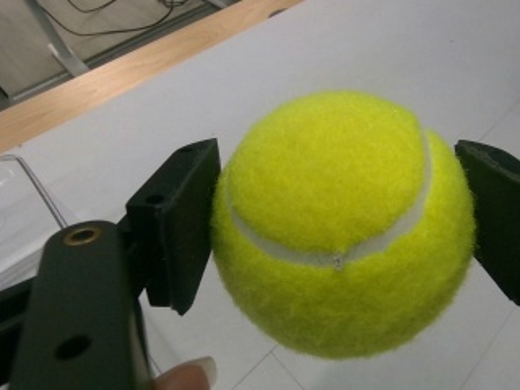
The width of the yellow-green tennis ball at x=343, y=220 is 6.4 cm.
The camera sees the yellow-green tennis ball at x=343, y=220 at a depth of 7.6 cm.
